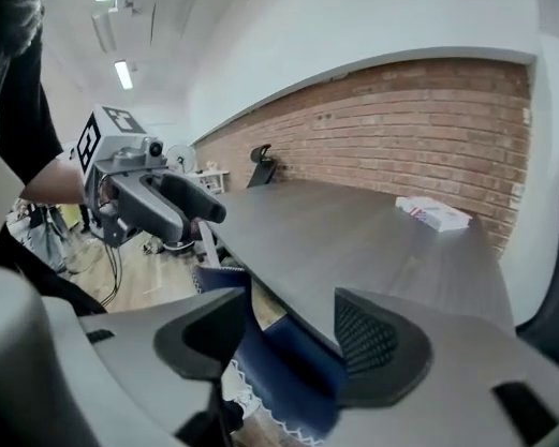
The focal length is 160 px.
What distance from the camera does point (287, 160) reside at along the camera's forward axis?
1239 mm

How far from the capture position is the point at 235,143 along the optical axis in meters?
1.869

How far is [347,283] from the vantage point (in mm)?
253

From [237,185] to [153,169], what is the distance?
207.0 cm

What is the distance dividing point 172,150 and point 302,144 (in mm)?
3881

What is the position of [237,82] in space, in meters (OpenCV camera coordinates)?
(-0.430, -1.365, 1.222)

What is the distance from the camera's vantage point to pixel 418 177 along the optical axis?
0.569 metres

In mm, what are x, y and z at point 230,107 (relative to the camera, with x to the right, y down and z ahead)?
(-554, -1245, 1473)

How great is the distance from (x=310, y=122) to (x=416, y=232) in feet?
3.040

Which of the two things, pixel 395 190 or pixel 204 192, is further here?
pixel 395 190

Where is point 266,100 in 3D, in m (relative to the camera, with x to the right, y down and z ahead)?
(-0.113, -0.960, 1.060)

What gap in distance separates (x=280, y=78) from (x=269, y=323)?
157.6cm

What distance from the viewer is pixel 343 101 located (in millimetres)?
716

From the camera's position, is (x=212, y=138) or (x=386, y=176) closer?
(x=386, y=176)

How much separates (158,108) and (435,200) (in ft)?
16.876

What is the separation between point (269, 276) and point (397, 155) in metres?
0.782

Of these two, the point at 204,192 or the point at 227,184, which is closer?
the point at 204,192

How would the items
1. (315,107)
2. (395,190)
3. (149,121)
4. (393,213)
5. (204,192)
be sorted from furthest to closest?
1. (149,121)
2. (315,107)
3. (395,190)
4. (393,213)
5. (204,192)

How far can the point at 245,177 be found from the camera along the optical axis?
6.243 ft

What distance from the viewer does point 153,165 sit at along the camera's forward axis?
16.7 cm

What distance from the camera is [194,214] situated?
19.5 centimetres

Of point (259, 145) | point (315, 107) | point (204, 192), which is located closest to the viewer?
point (204, 192)

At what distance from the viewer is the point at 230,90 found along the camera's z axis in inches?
54.14
